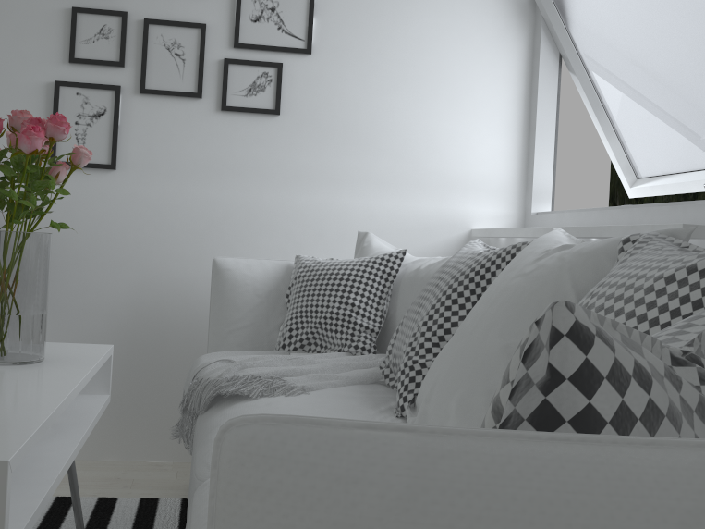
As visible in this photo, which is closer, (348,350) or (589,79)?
(348,350)

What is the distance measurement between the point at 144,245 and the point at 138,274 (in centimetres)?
11

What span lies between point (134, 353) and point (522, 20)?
1.95 metres

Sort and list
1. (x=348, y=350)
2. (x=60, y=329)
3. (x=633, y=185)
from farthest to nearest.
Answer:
1. (x=633, y=185)
2. (x=60, y=329)
3. (x=348, y=350)

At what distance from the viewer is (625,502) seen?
307 mm

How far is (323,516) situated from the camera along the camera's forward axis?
306 millimetres

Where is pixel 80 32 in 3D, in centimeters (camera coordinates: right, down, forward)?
(-98, -84, 289)

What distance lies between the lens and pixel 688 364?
530 millimetres

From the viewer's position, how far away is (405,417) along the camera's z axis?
1.86 metres

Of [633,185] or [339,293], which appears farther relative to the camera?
[633,185]

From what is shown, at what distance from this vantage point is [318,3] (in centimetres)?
304

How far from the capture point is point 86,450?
117 inches

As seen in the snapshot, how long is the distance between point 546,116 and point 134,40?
1.57 metres

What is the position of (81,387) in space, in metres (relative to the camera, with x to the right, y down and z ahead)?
(-0.58, 0.26, 1.75)

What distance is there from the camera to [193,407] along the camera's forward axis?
7.13ft

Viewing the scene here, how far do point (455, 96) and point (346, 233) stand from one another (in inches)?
26.7

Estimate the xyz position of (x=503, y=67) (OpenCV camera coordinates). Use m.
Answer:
(0.58, -0.76, 3.18)

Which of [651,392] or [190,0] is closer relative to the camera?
[651,392]

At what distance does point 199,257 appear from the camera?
9.86ft

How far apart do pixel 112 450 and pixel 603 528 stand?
2900 millimetres

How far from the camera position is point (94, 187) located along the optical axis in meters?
2.93

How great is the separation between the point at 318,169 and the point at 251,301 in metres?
0.62

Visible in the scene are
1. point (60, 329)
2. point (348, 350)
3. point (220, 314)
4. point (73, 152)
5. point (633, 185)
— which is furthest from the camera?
point (633, 185)
